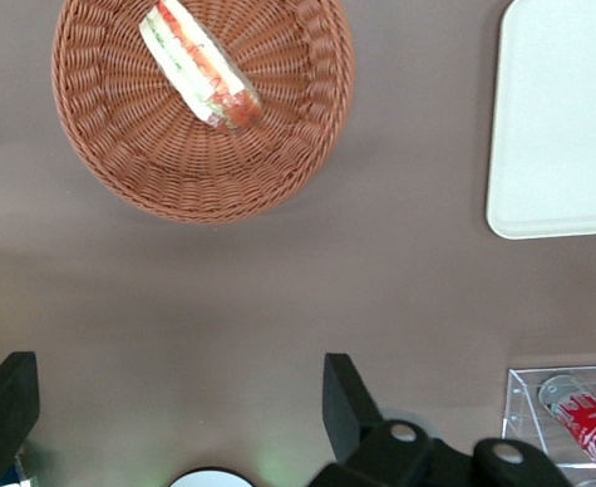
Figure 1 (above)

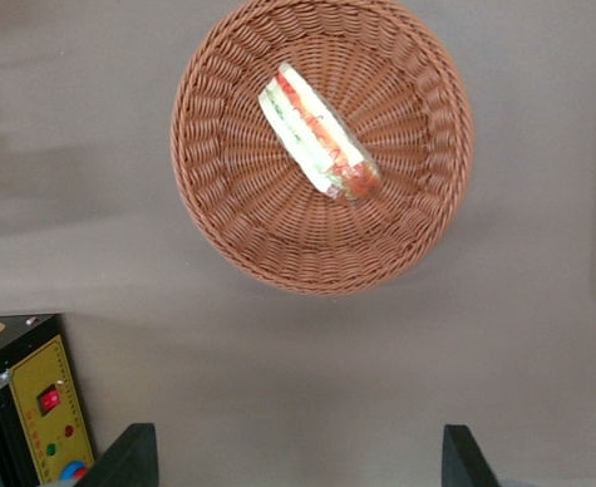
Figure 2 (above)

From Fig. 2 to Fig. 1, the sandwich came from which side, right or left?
Right.

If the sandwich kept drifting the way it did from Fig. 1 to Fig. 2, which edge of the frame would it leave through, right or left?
Right.

